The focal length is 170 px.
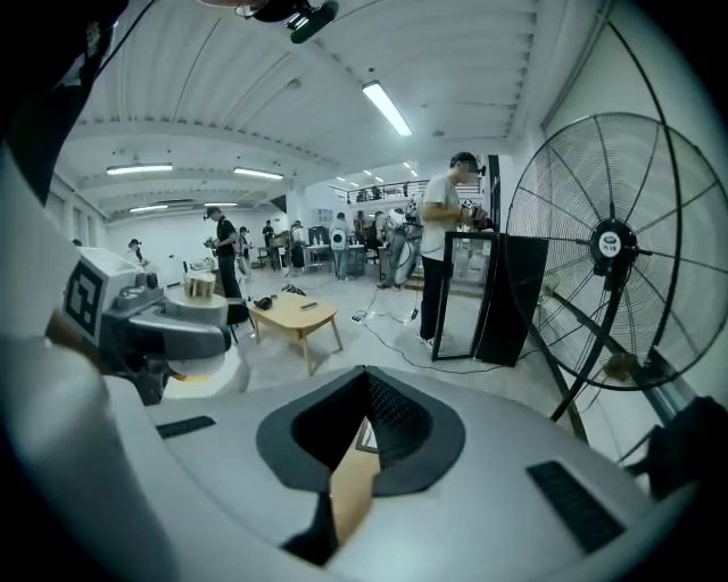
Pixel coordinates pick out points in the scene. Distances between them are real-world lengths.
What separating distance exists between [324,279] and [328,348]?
2867 mm

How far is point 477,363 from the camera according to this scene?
1254 millimetres

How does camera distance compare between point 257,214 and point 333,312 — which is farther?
point 257,214

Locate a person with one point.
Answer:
(441, 244)

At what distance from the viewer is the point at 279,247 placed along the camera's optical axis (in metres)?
5.389

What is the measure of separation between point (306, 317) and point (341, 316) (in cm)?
102.9

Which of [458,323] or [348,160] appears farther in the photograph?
[348,160]

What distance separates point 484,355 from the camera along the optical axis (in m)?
1.252

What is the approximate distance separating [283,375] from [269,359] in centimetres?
29.3

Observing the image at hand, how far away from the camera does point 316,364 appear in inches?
55.20

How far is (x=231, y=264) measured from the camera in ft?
7.124

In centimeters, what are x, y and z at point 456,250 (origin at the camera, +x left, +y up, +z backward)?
(-62.1, 22.1, -109.0)

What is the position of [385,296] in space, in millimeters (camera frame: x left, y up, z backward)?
(-331, -234, -2988)

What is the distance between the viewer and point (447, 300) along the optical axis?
47.69 inches

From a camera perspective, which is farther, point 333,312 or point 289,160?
point 289,160

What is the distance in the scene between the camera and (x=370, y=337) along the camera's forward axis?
1.799 metres

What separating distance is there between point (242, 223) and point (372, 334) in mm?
6406

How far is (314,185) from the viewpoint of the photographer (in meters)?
5.174
